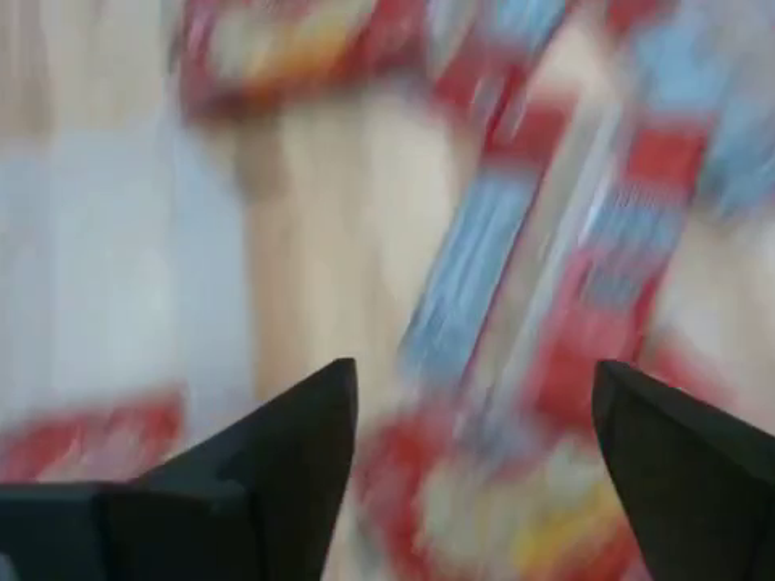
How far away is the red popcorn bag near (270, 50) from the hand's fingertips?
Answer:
Close to 29.4 centimeters.
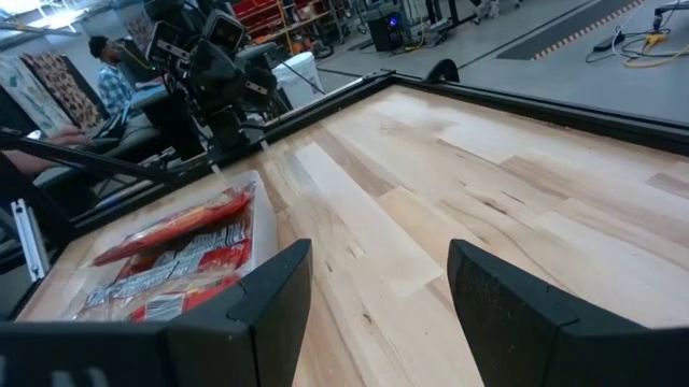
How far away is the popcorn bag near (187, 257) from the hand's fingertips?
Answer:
Close to 29.4 centimeters.
